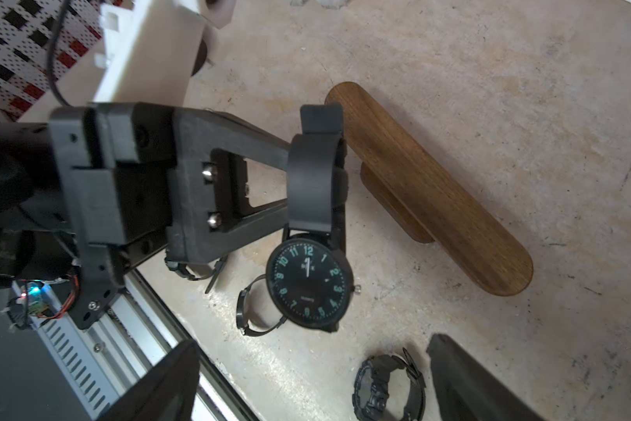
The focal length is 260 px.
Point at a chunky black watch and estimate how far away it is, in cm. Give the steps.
Position in the image: (372, 379)
Edge pixels: (354, 408), (424, 389)
Apparent size = √((424 - 354)² + (408 - 389)²) = 73 px
Physical size ≈ 7.3 cm
Depth = focal length · physical size / apparent size = 260 · 7.3 / 73 = 26.0 cm
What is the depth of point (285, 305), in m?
0.120
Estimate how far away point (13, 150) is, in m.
0.125
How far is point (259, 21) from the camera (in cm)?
43.4
